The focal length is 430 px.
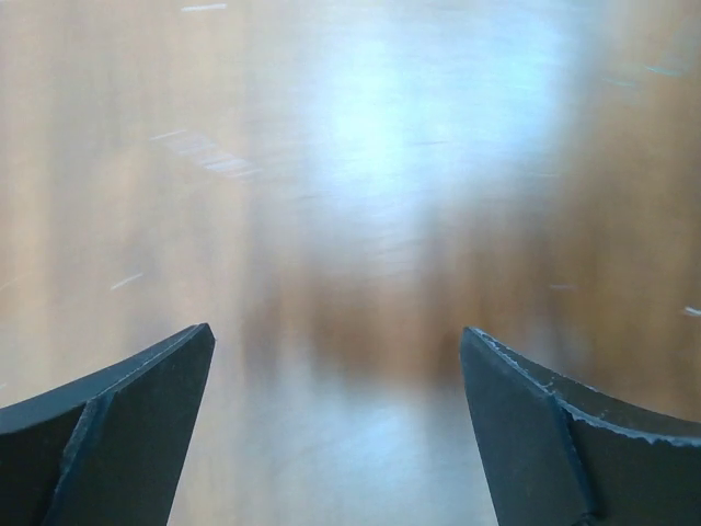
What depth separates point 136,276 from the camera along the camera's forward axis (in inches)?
7.33

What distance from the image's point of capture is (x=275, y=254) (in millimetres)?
175

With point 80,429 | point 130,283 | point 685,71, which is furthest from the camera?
point 130,283

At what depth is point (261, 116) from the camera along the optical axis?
0.561 ft

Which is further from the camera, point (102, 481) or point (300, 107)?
point (300, 107)

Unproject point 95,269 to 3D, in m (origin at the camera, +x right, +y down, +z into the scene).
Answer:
(-0.117, 0.001, 0.189)

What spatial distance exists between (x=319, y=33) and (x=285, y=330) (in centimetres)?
11.8

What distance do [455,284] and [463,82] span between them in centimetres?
7.5

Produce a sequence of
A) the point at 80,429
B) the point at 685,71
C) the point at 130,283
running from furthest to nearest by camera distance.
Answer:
the point at 130,283 → the point at 685,71 → the point at 80,429

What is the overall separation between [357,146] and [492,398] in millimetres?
103

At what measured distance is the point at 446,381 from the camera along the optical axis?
0.168 meters

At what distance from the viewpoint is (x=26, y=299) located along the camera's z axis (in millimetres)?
197

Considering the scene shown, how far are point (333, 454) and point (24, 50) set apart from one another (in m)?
0.220

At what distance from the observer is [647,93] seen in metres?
0.148

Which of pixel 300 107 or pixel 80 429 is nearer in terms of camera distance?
pixel 80 429

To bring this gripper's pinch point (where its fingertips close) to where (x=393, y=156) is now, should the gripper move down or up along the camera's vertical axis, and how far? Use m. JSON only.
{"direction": "up", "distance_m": 0.067}

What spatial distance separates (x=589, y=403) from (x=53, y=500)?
3.83 inches

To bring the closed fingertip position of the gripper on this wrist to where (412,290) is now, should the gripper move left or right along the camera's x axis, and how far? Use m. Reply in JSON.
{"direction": "right", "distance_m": 0.030}

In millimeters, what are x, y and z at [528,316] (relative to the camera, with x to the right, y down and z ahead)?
(65, 19, 161)

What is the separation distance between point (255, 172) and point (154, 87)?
0.057m

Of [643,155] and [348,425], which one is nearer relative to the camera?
[643,155]

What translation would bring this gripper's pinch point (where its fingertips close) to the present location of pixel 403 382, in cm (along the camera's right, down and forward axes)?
(2.7, 2.2, 2.3)

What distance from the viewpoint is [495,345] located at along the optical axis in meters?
0.123

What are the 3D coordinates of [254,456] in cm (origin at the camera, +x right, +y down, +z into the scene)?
(-4.5, 8.3, 18.5)

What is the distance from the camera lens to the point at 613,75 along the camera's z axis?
0.149 meters

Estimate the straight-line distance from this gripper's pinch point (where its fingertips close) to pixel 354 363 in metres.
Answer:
0.030

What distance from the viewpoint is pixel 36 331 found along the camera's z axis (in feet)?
0.648
